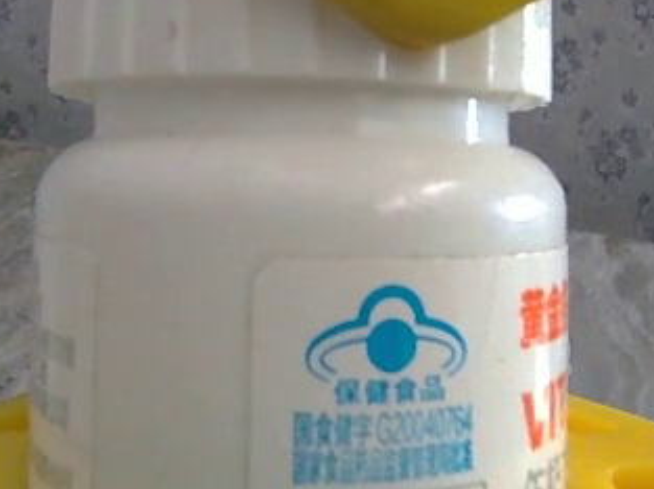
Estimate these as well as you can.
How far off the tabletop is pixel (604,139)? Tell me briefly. Relative to the tabletop, the height of pixel (604,139) is 4 centimeters.
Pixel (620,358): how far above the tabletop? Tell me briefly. Measured up from the tabletop, pixel (620,358) is at 0 centimeters.
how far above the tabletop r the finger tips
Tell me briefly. The tool tip's height over the tabletop is 24 centimeters.
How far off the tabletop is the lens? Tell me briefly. The lens's height over the tabletop is 31 centimeters.
